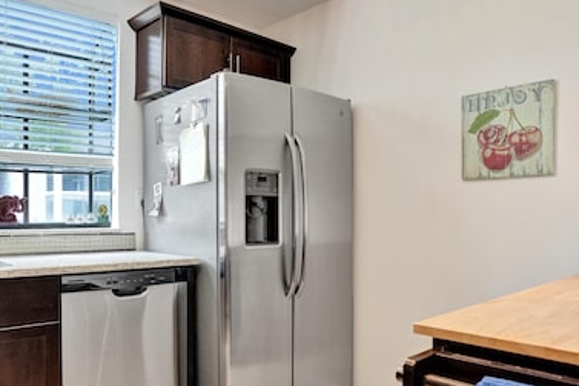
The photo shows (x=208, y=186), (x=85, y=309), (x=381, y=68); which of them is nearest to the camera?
(x=85, y=309)

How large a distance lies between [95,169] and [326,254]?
4.93ft

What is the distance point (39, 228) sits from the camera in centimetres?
269

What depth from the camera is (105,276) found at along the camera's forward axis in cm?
218

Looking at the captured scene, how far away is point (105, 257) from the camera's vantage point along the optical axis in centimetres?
249

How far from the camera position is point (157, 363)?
235 cm

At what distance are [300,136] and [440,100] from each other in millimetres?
787

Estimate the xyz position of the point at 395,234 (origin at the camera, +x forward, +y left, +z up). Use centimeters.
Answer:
(295, -62, -25)

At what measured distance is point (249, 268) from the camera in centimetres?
251

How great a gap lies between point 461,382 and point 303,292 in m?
1.83

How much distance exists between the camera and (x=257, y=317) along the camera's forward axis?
253cm

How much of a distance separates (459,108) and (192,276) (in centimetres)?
168

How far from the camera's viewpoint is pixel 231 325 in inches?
95.1

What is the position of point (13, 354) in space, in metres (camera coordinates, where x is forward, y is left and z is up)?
(1.89, 1.13, -0.66)

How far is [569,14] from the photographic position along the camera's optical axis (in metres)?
2.39

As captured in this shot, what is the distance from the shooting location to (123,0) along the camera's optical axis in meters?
3.04

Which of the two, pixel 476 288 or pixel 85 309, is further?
pixel 476 288

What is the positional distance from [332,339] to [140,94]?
1.92 m

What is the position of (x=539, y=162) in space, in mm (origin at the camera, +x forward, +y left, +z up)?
(2430, -1170, 140)

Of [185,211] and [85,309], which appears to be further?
[185,211]

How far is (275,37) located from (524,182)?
6.90ft

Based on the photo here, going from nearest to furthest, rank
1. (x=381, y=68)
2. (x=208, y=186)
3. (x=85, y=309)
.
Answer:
(x=85, y=309)
(x=208, y=186)
(x=381, y=68)
